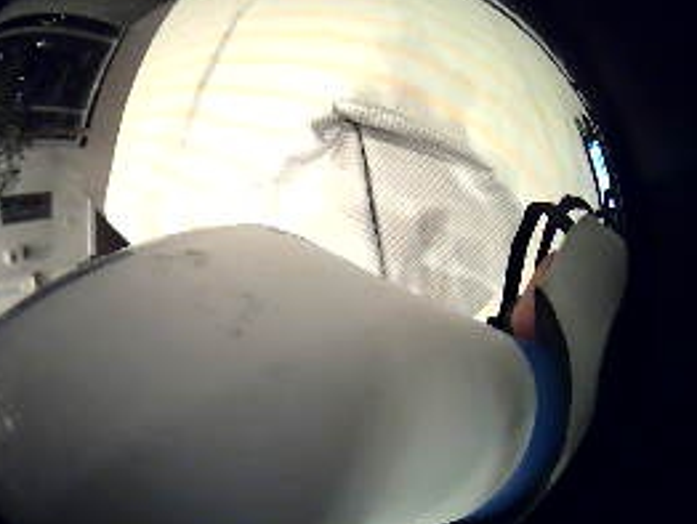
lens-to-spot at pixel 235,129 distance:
25.6 cm
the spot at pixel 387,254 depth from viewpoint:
24.1 cm
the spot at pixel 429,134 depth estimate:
18.5 cm
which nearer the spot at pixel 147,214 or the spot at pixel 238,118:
The spot at pixel 238,118
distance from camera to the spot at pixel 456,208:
23.0 cm
